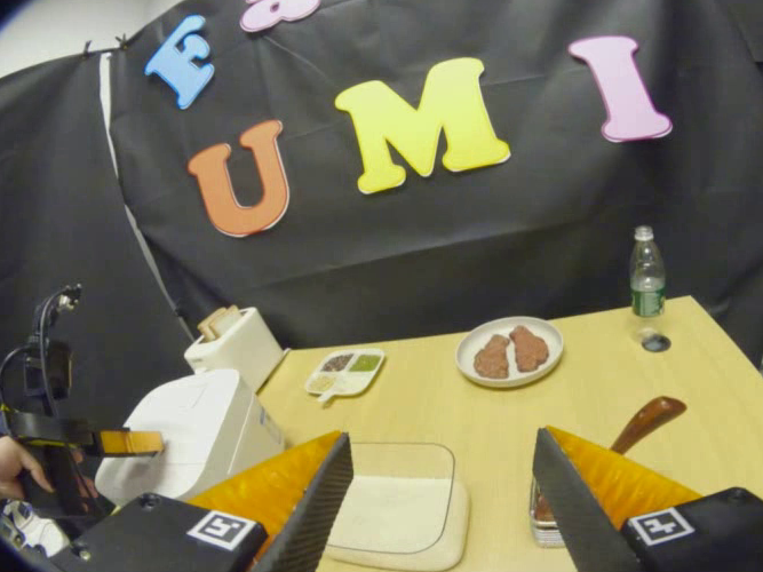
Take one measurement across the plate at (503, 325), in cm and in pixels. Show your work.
Physical size ≈ 20.3 cm
Edge pixels: (456, 352), (562, 352)
Size in pixels = 562 − 456 = 106 px
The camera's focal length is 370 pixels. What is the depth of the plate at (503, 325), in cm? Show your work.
Distance from the camera = focal length × physical size ÷ size in pixels = 370 × 20.3 ÷ 106 = 70.9 cm
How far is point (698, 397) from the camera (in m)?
0.422
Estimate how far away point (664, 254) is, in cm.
76.4
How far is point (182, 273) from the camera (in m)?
0.910
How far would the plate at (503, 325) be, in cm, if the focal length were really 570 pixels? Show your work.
Distance from the camera = focal length × physical size ÷ size in pixels = 570 × 20.3 ÷ 106 = 109.2 cm
